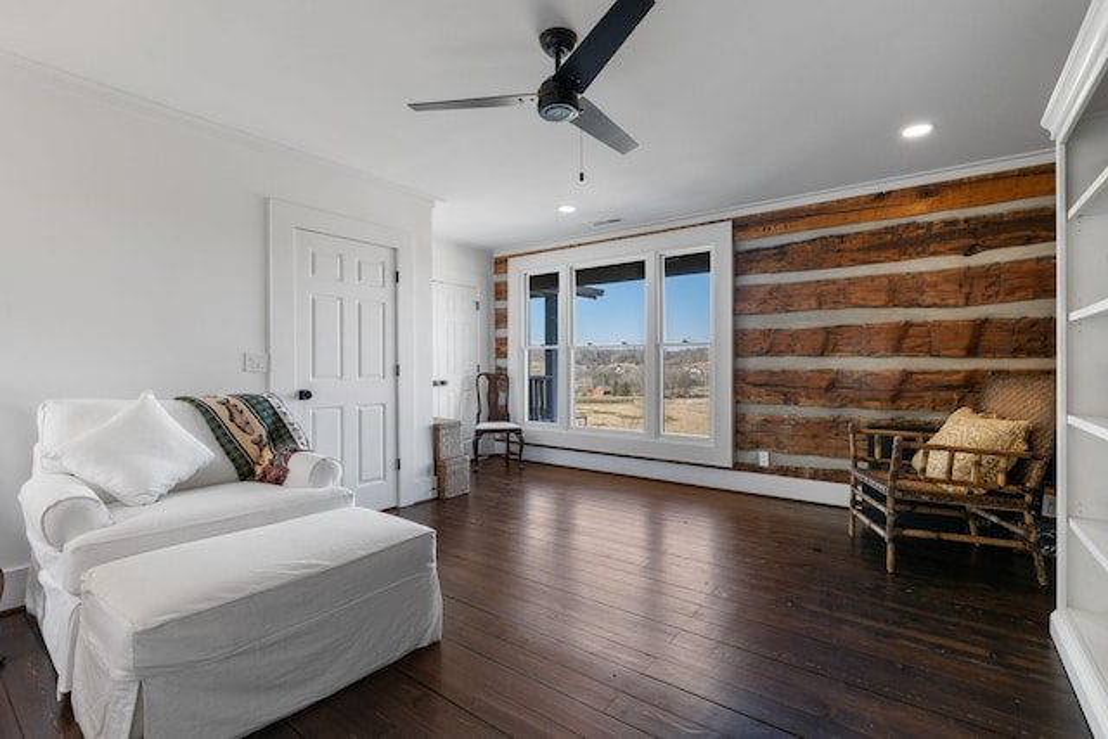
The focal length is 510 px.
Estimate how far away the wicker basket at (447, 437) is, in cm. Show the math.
Opposite edges: (448, 418), (448, 459)
True size ~ 34.7 cm
Apparent size = 459 - 418 = 41 px
Depth = focal length * true size / apparent size = 510 * 34.7 / 41 = 431.6 cm
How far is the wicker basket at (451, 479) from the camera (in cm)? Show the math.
Opposite edges: (453, 457), (453, 498)
True size ~ 34.5 cm
Apparent size = 498 - 457 = 41 px
Depth = focal length * true size / apparent size = 510 * 34.5 / 41 = 429.1 cm
